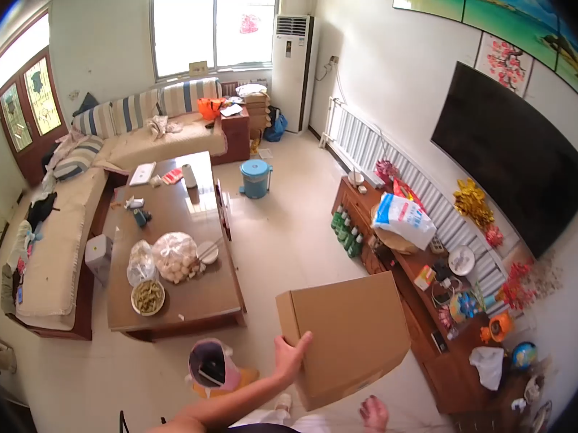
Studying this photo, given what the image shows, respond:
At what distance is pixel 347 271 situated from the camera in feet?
5.483

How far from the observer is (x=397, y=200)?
4.676 feet

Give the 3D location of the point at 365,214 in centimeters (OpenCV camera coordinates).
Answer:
(55.0, -1.1, 153.6)

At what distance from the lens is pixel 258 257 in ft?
5.350

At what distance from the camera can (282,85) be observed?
2.410m

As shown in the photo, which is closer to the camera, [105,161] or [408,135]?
[408,135]

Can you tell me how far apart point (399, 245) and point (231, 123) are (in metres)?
1.907

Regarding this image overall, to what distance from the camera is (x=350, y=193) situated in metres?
1.698

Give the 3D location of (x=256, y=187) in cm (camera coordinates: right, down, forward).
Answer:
(-29.6, -26.4, 203.2)

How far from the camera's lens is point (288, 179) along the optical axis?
2366 mm

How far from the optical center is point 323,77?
2.318 m

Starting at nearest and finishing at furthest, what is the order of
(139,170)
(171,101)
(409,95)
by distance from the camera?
(409,95) → (139,170) → (171,101)

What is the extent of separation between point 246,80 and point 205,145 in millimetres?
1201

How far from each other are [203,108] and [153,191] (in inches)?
50.85

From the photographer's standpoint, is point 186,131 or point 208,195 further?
point 186,131

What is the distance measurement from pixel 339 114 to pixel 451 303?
7.012 feet

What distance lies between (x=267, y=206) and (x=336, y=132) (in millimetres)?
1240

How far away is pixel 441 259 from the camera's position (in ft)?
4.158

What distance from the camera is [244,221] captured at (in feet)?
6.021

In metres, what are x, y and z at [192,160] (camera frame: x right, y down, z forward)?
(-0.793, -0.461, 1.665)

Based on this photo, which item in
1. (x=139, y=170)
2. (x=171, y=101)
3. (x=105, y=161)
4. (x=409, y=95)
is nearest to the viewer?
(x=409, y=95)

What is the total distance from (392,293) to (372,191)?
114.2 cm
